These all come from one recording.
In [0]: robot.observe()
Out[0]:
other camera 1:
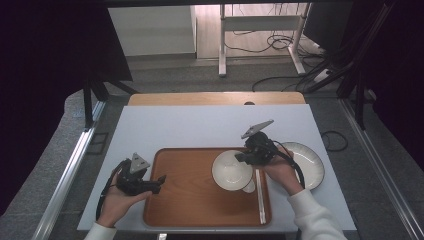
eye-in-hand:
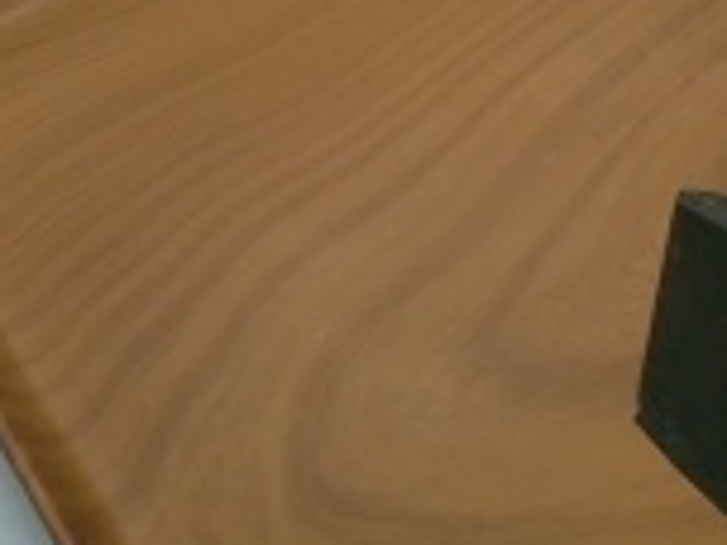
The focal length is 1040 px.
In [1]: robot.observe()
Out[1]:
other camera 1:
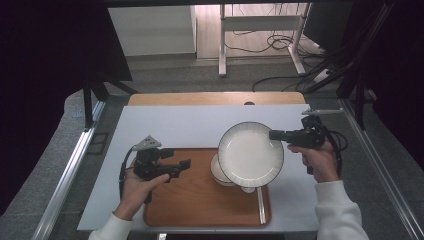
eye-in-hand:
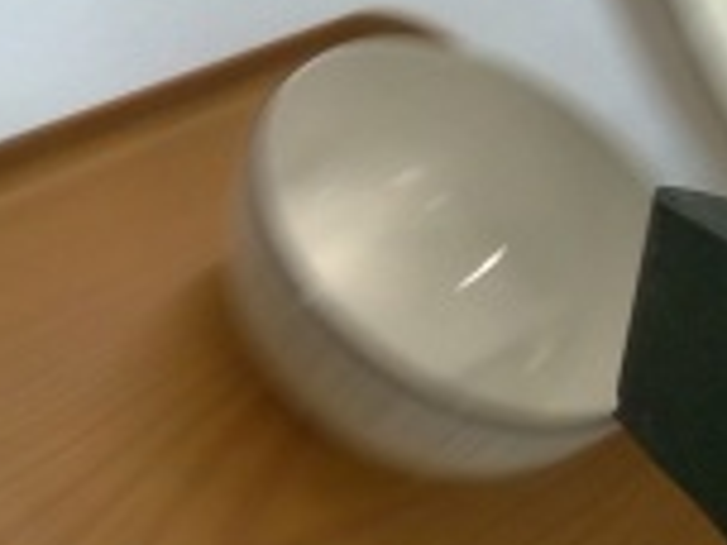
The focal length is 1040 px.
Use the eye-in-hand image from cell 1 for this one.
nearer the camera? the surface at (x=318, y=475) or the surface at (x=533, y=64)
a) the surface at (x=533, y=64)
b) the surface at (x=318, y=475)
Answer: b) the surface at (x=318, y=475)
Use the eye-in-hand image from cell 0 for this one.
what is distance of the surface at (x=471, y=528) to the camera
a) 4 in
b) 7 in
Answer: b) 7 in
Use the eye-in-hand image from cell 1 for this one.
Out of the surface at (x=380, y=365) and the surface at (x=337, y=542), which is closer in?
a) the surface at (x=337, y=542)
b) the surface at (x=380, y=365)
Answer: b) the surface at (x=380, y=365)
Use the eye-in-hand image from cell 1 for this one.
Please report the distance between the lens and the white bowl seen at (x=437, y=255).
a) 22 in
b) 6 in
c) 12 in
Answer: c) 12 in
